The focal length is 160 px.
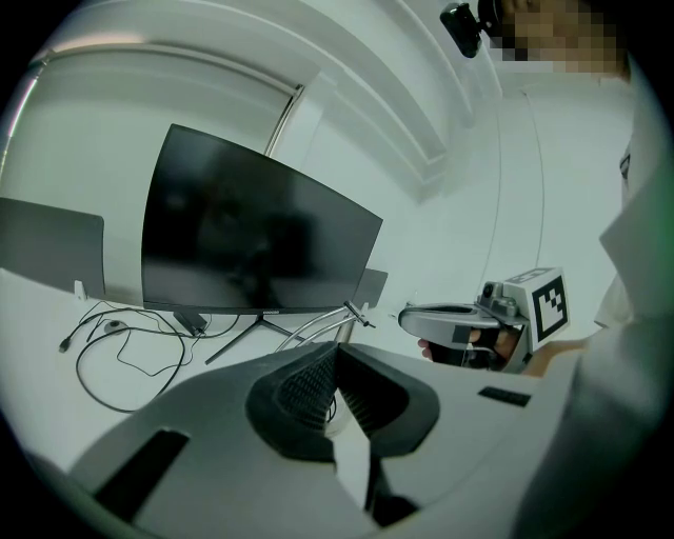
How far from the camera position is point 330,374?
3.56 inches

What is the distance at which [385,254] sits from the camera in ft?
3.084

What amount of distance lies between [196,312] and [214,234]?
0.180 m

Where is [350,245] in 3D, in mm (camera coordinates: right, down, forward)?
(37, -67, 482)

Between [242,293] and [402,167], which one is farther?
[402,167]

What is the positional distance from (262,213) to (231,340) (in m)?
0.341

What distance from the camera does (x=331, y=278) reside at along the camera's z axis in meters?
0.483

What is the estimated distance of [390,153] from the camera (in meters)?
0.745

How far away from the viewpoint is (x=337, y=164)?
0.600 metres

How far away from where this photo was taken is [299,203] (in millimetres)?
339

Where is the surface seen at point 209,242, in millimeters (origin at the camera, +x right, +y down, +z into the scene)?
(-246, -48, 254)

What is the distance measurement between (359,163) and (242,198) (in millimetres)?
598

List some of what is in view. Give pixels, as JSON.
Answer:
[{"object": "lamp", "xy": [316, 326]}]

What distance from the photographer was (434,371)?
62mm

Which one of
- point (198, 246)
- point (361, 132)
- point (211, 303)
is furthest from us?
point (361, 132)

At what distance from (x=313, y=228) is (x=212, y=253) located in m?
0.231

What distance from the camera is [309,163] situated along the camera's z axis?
533mm

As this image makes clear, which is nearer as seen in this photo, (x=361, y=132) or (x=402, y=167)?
(x=361, y=132)
